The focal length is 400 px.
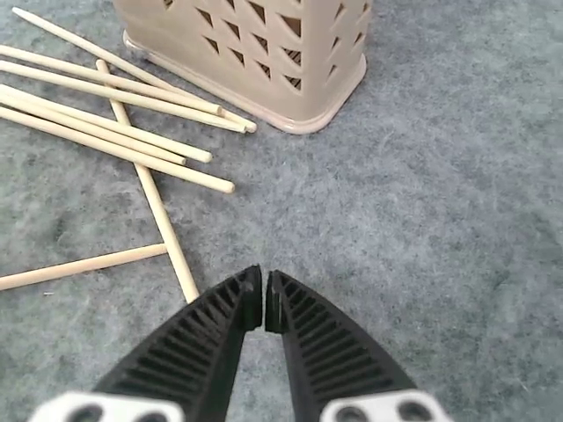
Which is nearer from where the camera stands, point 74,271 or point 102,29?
point 74,271

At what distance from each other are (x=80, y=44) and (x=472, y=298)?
0.254 metres

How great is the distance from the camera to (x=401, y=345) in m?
0.160

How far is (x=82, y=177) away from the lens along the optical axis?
7.78 inches

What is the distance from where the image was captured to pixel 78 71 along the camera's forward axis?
0.224 m

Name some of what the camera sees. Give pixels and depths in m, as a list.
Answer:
- basket [265, 61]: 0.179 m

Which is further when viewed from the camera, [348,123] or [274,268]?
[348,123]

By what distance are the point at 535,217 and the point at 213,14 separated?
172mm

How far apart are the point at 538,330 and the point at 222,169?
0.156m

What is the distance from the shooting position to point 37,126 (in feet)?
0.681

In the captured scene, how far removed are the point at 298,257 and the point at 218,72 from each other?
10.6 centimetres

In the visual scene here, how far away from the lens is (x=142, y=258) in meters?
0.178

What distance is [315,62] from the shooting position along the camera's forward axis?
0.557 ft

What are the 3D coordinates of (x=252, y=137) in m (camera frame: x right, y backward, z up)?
(-0.019, -0.206, 0.039)

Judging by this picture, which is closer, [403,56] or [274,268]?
[274,268]

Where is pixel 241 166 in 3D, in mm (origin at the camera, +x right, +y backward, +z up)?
(-24, -199, 23)

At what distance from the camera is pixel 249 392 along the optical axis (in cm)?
15.3

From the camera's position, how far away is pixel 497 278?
6.78 inches
